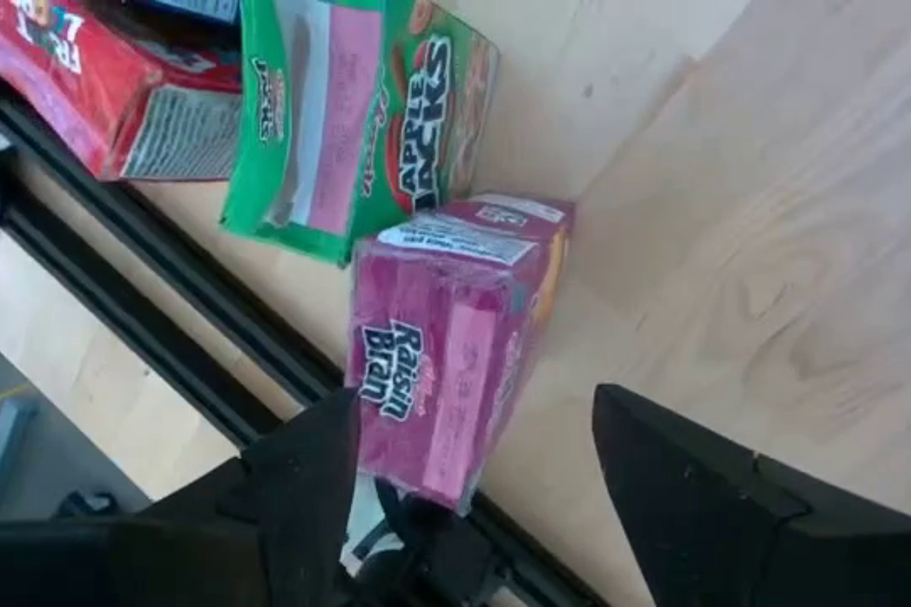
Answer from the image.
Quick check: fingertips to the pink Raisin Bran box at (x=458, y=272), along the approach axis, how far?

about 31 mm

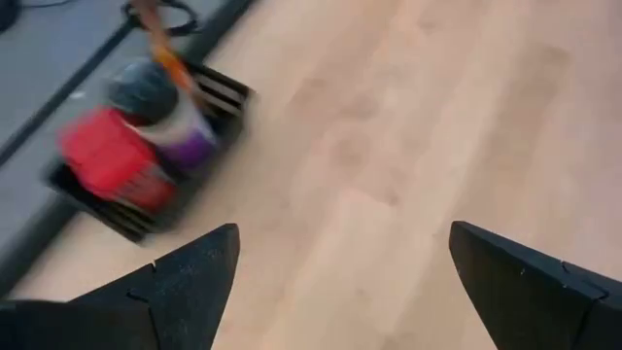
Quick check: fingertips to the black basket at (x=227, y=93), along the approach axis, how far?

about 206 mm

